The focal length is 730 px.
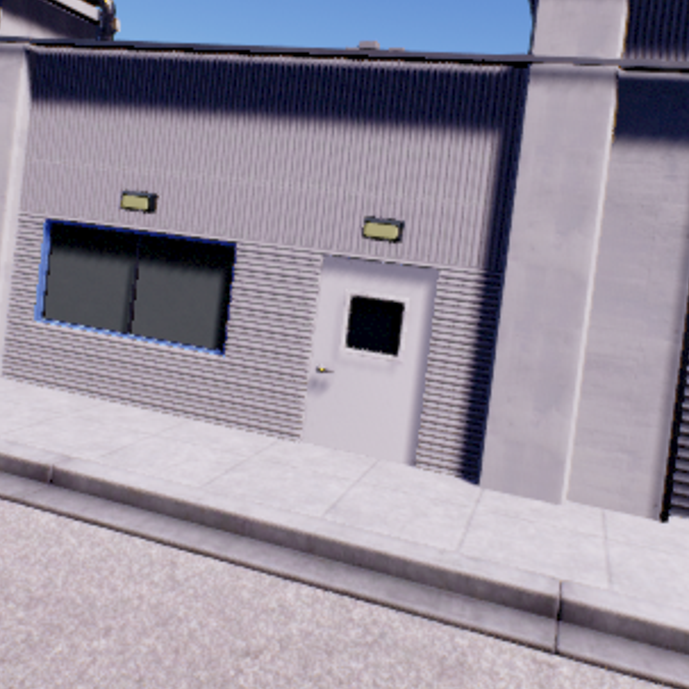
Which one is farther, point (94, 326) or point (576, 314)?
point (94, 326)

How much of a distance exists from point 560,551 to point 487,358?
2348mm

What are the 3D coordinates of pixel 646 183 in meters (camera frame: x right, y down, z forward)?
(3.35, -1.82, 7.92)

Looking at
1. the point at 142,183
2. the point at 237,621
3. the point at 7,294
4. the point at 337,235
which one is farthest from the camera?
the point at 7,294

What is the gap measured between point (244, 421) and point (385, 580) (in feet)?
12.1

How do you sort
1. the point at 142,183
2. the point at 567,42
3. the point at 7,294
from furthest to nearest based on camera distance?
the point at 7,294, the point at 142,183, the point at 567,42

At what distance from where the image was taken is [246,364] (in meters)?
9.63

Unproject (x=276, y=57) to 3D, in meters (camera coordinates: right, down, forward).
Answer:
(-0.89, -3.75, 9.02)

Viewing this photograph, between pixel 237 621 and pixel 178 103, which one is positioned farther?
pixel 178 103

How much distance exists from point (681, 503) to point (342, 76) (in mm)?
6383

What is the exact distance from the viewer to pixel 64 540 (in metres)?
6.72

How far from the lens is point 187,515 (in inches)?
285

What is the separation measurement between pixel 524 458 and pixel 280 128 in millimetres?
4988

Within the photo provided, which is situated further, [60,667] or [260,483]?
[260,483]

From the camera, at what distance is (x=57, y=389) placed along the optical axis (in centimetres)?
1057

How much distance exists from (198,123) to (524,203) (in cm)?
443

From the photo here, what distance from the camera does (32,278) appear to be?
1051 centimetres

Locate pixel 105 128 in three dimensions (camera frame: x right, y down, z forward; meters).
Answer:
(-3.37, -3.08, 9.89)

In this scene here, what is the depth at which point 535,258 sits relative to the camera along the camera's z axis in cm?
817

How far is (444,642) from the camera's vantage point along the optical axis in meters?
5.90

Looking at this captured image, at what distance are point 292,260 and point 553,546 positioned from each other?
4471mm

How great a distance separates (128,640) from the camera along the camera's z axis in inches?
212

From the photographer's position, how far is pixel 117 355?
33.5ft
